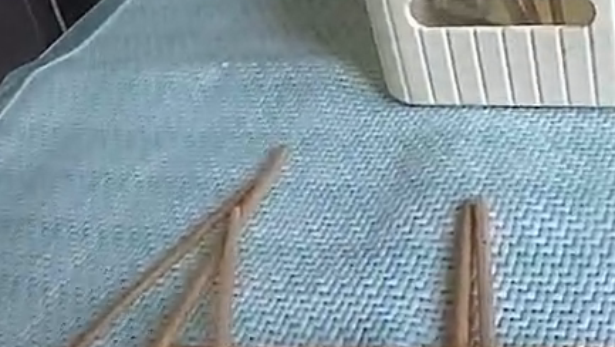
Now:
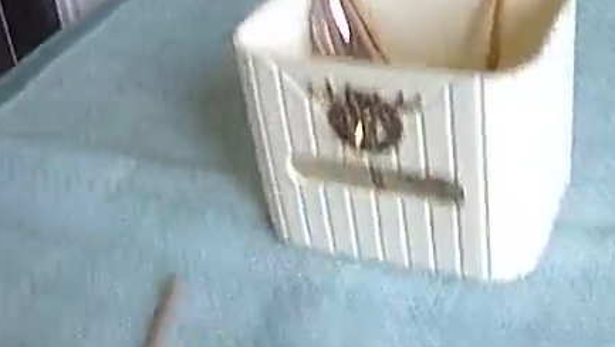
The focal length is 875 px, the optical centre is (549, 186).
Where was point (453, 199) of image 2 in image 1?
[584, 21]
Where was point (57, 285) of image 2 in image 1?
[166, 179]
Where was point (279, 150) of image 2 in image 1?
[397, 0]
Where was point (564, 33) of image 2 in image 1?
out of view
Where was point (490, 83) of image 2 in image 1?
out of view
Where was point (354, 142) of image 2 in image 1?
out of view
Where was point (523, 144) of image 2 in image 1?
out of view
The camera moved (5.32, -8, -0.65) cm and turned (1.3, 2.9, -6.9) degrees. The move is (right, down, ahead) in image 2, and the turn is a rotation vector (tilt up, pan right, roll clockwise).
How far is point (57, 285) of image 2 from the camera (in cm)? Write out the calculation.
Match in image 1: (166, 179)
Lens distortion: too large to triangulate
Depth ≈ 45.9 cm
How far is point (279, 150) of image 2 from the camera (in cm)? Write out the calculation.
Match in image 1: (397, 0)
Lens distortion: too large to triangulate
Depth ≈ 44.6 cm
